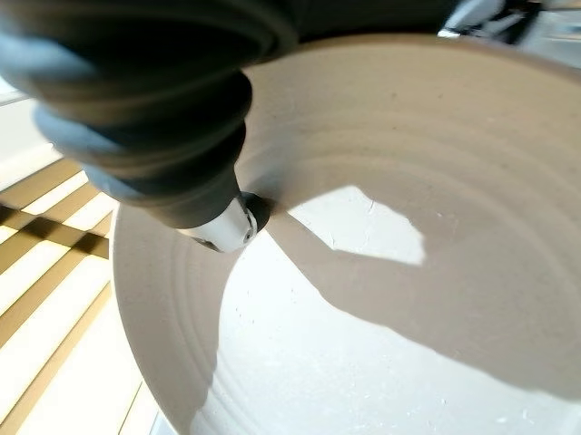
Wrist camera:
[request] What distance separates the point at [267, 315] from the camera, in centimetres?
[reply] Depth: 13.8 centimetres.
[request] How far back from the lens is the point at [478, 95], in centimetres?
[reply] Looks like 7.8 centimetres.
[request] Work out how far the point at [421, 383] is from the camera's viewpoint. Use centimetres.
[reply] That's 11.5 centimetres.
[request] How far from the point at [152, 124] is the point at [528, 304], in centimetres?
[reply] Around 13.0 centimetres, point to point.
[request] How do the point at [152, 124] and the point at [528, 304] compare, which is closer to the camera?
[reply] The point at [152, 124] is closer.
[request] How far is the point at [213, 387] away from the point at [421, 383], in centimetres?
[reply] It's about 9.9 centimetres.
